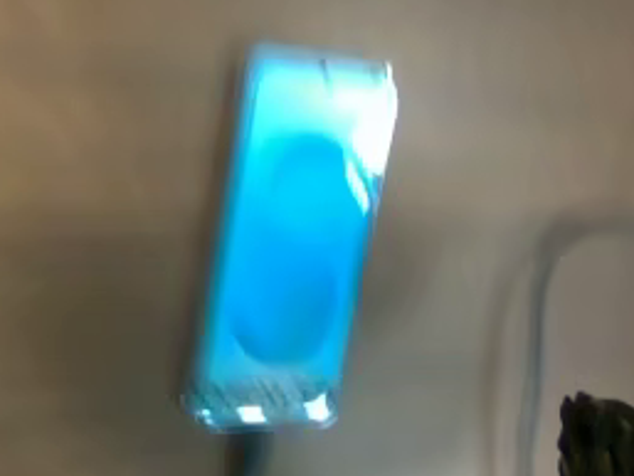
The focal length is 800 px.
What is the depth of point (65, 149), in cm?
26.5
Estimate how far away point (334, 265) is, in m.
0.322
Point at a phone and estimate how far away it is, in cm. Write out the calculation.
Location: (317, 99)
Opposite edges: (257, 428), (327, 54)
Apparent size = sqrt((327 - 257)^2 + (428 - 54)^2) = 380 px
Physical size ≈ 15.3 cm
Depth = focal length * physical size / apparent size = 800 * 15.3 / 380 = 32.2 cm
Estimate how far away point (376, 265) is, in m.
0.342
